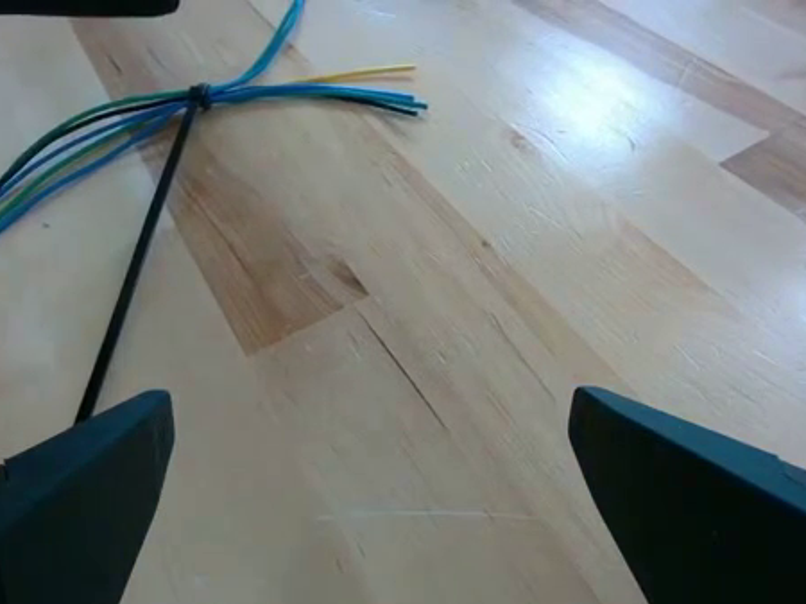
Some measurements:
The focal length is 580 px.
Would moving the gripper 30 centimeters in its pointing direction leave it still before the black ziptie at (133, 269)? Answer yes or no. No.
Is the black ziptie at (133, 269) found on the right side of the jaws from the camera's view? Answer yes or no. No.
